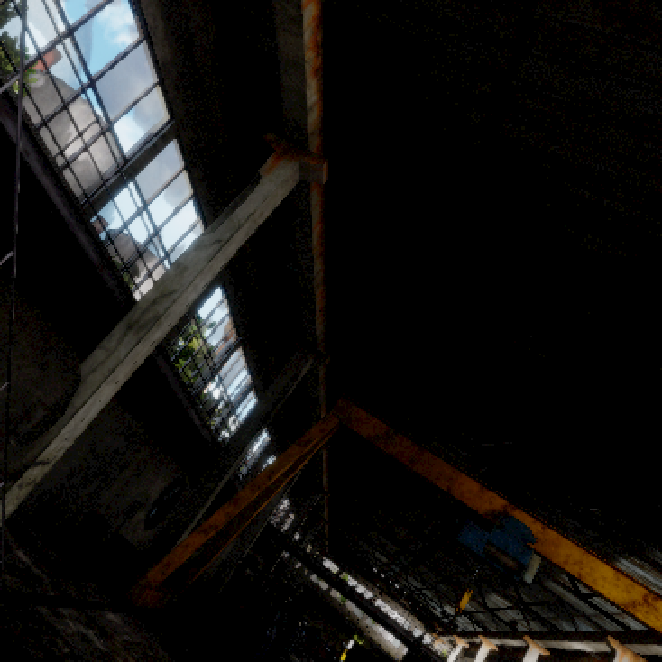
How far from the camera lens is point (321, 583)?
64.8 m

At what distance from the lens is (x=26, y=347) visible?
10.2 meters

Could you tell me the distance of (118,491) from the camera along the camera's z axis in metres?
17.2

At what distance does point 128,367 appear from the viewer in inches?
313

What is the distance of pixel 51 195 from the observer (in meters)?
5.82

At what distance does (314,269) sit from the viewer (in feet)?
42.1

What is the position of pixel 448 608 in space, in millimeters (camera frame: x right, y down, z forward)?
(9303, 22928, 52713)

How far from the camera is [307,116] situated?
28.8 feet

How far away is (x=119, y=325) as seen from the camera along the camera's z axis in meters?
7.98

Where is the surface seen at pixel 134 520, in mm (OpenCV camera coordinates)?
(-6743, 6336, 19493)

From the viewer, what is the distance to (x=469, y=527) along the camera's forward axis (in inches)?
566

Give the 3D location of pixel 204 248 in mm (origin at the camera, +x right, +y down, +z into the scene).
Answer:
(-1958, -1288, 8564)

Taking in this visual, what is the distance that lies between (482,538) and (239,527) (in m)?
5.87
